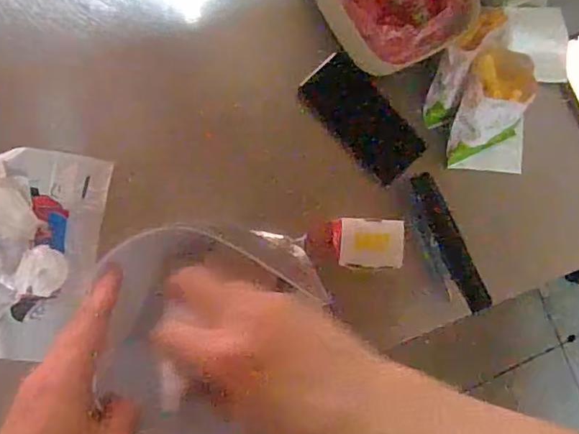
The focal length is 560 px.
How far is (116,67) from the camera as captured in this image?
648 mm

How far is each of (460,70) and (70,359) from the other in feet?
1.544

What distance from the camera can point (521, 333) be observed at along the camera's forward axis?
1.993ft

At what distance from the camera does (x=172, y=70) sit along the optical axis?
0.658 metres

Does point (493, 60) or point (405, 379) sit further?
point (493, 60)

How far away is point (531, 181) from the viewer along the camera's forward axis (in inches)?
29.86

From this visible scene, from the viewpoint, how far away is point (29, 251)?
604mm

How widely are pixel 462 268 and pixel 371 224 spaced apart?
0.139 meters

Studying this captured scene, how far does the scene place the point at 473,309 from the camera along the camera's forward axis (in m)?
0.632

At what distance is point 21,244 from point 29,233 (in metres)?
0.015

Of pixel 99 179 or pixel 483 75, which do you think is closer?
pixel 483 75

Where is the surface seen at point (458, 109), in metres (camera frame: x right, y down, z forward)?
(0.186, -0.119, 0.606)

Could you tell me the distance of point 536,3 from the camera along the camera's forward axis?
670 millimetres

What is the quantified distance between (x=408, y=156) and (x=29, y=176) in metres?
0.427

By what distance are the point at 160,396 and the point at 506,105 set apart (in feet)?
1.460

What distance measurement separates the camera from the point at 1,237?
1.984ft

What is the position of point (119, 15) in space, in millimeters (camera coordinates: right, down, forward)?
(-196, -233, 640)

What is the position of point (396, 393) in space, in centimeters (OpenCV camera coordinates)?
(7.5, 12.2, 39.3)

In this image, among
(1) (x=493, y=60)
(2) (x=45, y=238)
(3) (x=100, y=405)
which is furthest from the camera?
(2) (x=45, y=238)

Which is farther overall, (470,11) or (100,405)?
(470,11)

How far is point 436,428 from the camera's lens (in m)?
0.383

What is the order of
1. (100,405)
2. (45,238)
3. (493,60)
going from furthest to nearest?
(45,238) > (493,60) > (100,405)

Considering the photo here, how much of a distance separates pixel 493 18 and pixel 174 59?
366 millimetres
